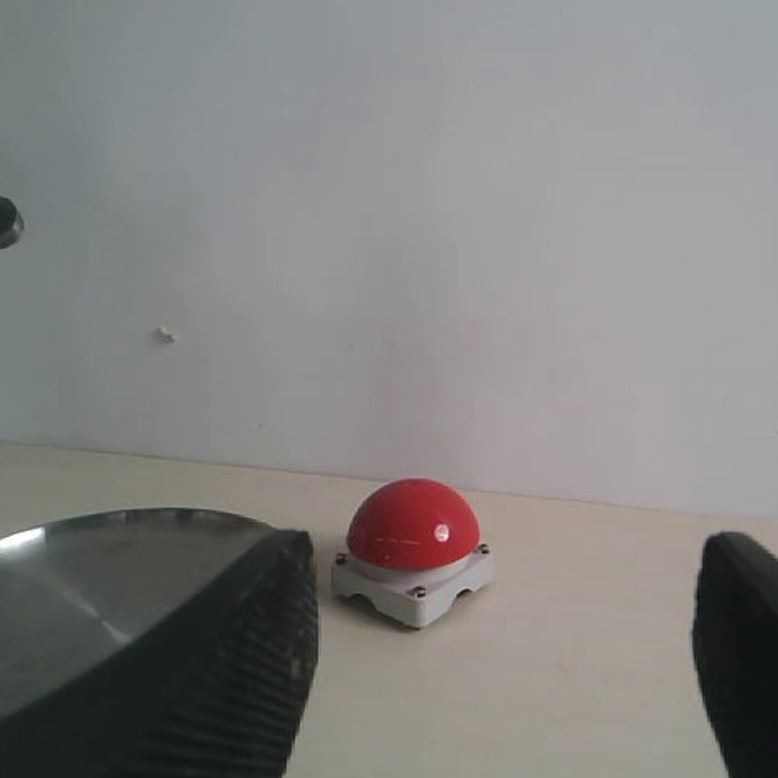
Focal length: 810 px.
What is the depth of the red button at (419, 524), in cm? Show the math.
Real span ≈ 8.4 cm
Opposite edges: (351, 524), (477, 524)
Span in pixels = 477 - 351 = 126 px
Depth = focal length × real span / span in pixels = 810 × 8.4 / 126 = 54.0 cm
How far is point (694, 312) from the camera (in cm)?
64.5
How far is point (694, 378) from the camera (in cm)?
66.1
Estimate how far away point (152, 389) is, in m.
0.766
